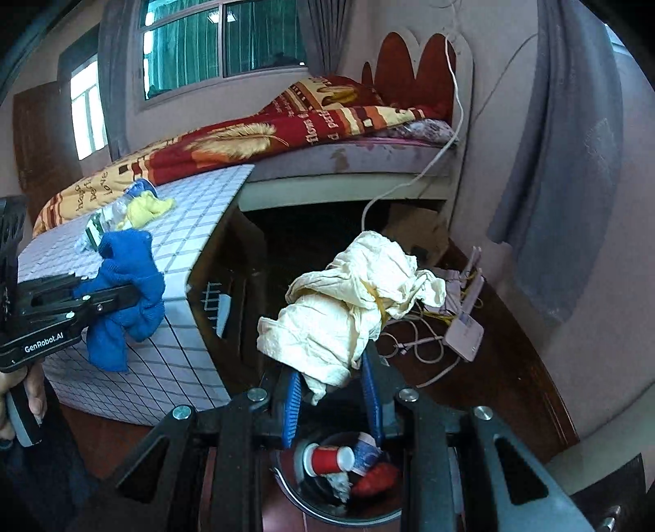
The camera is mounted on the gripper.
Q1. What is the true 3D distance from the point at [437, 330] to the point at [531, 307]?
A1. The distance is about 30.9 cm.

Q2. How far away from the viewer does the point at [281, 288] sit?
A2. Looks like 88.7 cm.

Q3. camera to the point at [437, 330] distance pls
A3. Approximately 70.8 cm.

Q4. Say whether the point at [391, 160] sits closer to the lens than the point at [323, 429] does. Reply YES or NO.
A4. NO

Q5. How far does the point at [197, 164] lie from the point of view of this shot?
A5. Approximately 61.4 cm.

Q6. Length of the straight line joining the point at [281, 288] and the point at [314, 126]?
A6. Around 55.9 cm, point to point.

Q7. Distance, the point at [323, 429] to the point at [391, 160]?
A7. Looks like 78.3 cm.

